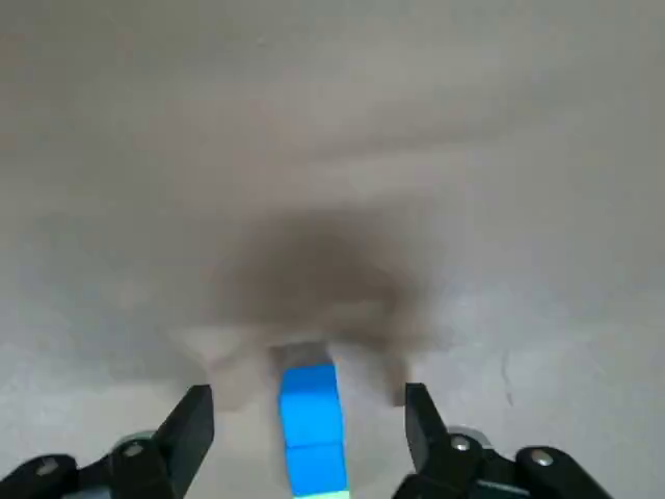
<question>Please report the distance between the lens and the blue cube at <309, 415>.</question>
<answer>13.6 cm</answer>
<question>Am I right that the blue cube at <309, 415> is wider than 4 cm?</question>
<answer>No</answer>
